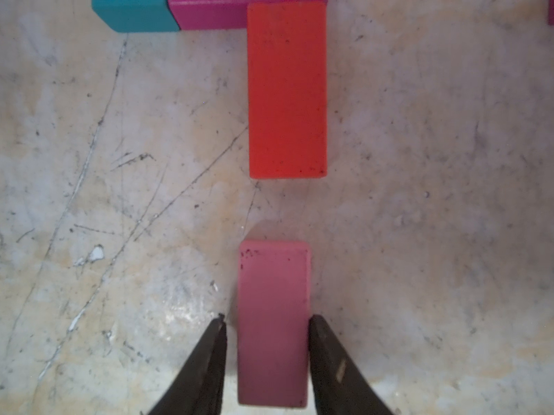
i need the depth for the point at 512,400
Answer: 11.1 cm
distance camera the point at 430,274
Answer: 10.8 cm
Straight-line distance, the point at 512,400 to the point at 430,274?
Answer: 6.5 cm
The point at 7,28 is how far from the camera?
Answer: 9.7 cm
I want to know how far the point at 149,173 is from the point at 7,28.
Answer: 8.9 cm
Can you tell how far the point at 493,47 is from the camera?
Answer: 10.3 cm
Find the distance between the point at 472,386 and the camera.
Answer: 11.1 cm
